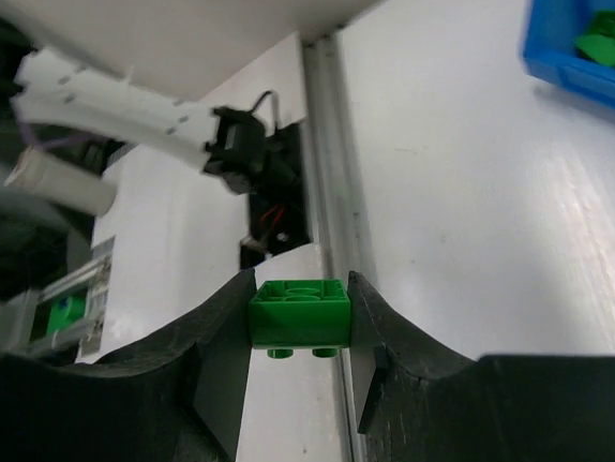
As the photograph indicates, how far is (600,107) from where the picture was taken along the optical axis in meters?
0.382

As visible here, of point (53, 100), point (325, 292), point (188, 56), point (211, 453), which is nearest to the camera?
point (211, 453)

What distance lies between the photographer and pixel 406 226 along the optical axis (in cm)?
47.0

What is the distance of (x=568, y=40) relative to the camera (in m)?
0.391

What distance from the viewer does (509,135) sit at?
0.429 metres

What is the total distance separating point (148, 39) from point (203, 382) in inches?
30.37

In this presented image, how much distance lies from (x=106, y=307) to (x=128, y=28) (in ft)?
1.663

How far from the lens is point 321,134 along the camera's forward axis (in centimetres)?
60.8

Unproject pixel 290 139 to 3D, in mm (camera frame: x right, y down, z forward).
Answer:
(-24, -136, 626)

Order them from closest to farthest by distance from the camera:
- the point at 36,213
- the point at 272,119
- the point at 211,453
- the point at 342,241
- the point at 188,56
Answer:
the point at 211,453 < the point at 342,241 < the point at 272,119 < the point at 188,56 < the point at 36,213

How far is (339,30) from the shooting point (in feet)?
2.192

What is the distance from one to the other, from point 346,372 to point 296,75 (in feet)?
1.508

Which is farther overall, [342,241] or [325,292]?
[342,241]

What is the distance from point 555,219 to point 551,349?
117 millimetres

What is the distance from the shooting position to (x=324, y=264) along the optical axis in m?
0.523

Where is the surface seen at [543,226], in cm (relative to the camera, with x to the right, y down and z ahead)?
(21.8, -0.4, 38.0)

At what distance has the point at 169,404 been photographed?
6.4 centimetres

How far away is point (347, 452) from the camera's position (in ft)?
1.417

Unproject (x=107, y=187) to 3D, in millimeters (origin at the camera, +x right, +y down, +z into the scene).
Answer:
(-442, -97, 937)

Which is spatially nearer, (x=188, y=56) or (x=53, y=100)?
(x=53, y=100)

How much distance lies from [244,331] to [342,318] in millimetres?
29

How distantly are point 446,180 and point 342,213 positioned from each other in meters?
0.139

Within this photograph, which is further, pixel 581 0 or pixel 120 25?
pixel 120 25
